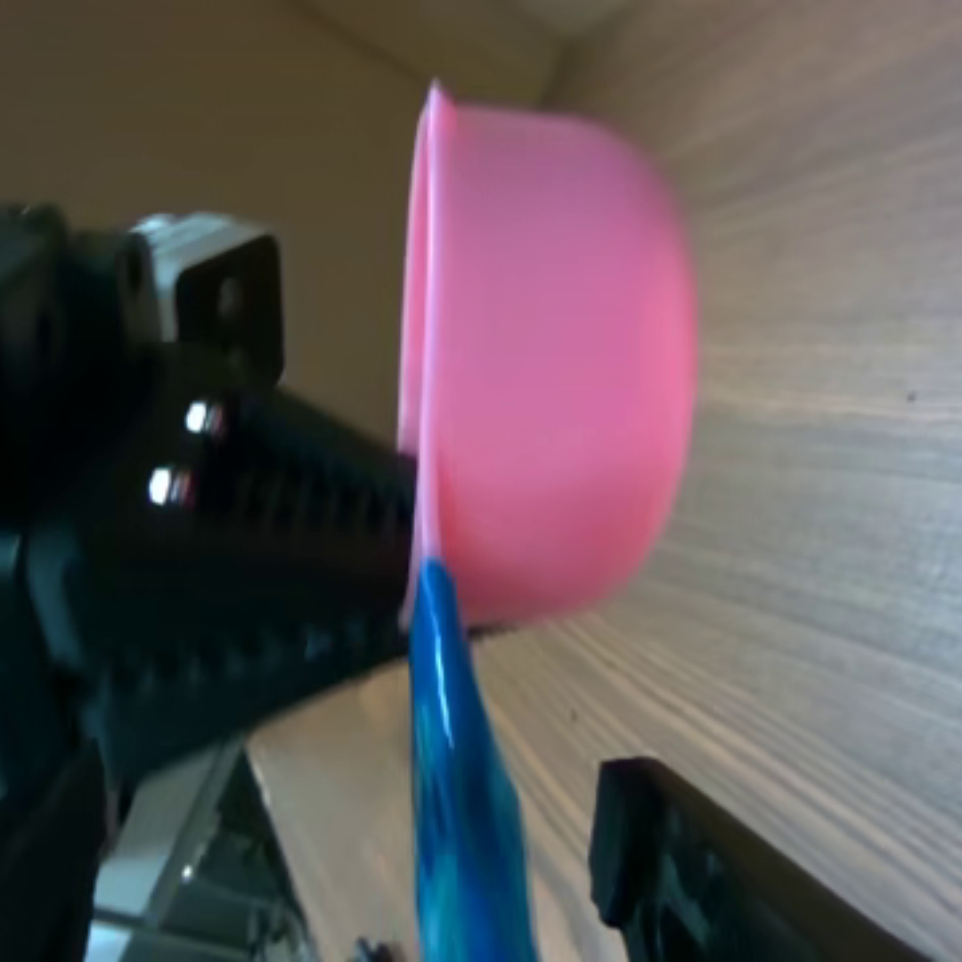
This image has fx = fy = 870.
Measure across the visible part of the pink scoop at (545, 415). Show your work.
Real size ≈ 6.7 cm
Opposite edges: (537, 615), (558, 116)
Size in pixels = √((558 - 537)² + (615 - 116)²) = 499 px
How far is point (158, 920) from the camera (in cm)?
221.2
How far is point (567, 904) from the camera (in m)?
0.390
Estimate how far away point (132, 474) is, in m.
0.128
